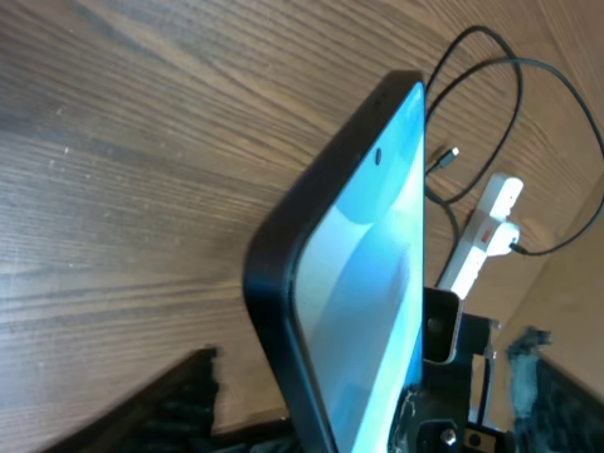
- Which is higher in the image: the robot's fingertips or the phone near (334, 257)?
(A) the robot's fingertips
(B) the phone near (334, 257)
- B
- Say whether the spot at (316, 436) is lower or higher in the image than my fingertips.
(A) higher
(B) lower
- B
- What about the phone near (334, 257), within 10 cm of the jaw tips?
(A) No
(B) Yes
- B
